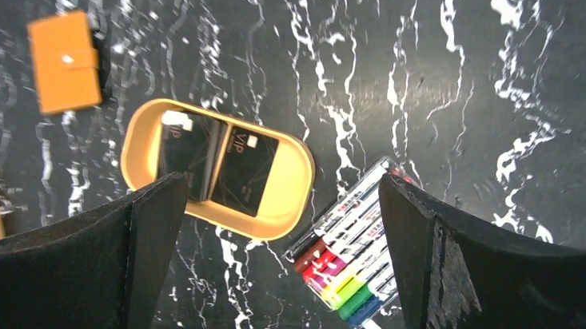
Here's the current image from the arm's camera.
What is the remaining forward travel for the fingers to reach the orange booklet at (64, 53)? 24.3cm
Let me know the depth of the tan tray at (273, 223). 35.1cm
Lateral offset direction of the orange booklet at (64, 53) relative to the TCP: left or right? left
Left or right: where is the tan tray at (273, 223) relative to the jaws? left
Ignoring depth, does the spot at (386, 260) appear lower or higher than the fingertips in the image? lower
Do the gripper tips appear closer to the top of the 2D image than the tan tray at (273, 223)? yes
